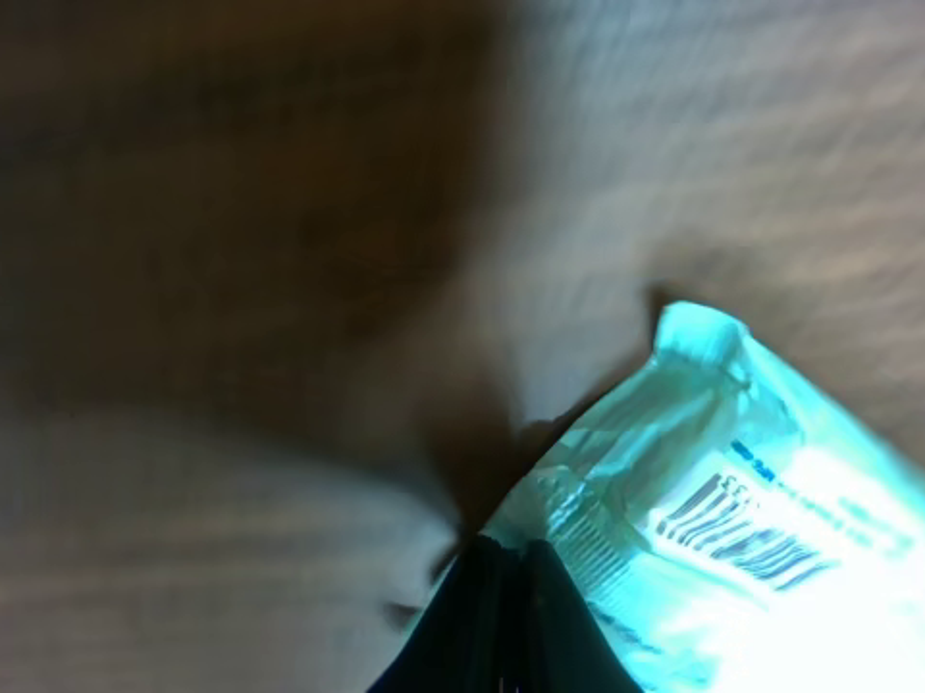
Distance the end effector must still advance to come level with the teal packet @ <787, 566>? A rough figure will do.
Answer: 5mm
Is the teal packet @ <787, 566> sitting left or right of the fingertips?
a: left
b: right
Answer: b
